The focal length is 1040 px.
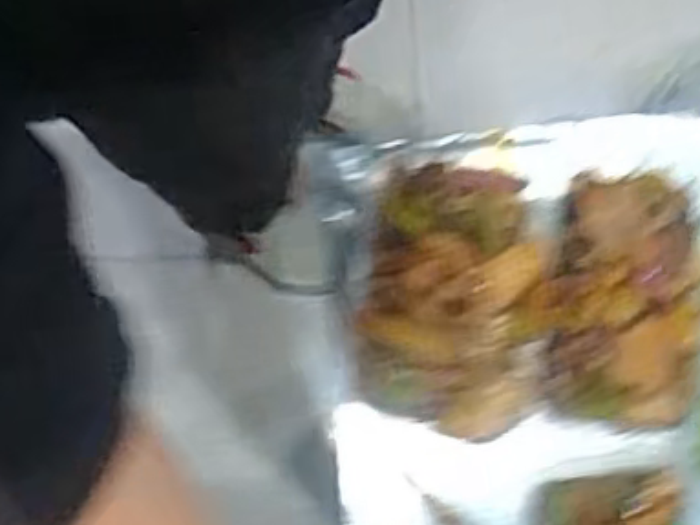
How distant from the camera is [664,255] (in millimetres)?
618

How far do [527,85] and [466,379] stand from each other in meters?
0.982

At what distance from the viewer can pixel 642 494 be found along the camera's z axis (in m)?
0.598

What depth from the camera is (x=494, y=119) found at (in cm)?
147.7

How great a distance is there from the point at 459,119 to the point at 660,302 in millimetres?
877

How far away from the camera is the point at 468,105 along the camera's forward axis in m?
1.464

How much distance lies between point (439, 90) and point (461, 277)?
892 mm

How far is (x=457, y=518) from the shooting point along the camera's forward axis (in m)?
0.634

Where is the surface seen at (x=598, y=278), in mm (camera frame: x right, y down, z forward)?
(146, 10, 608)

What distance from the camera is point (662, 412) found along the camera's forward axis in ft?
2.001

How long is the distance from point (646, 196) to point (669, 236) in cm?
2.8

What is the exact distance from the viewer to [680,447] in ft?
1.976

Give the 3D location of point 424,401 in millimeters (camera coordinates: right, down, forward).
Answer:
(44, 80, 610)

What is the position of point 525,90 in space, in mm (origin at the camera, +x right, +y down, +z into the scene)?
(259, -253, 1509)

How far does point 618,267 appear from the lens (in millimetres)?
607

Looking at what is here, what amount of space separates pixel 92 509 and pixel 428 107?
42.61 inches

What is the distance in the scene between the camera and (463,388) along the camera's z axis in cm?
60.8

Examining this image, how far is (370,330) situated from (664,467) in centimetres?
18.7
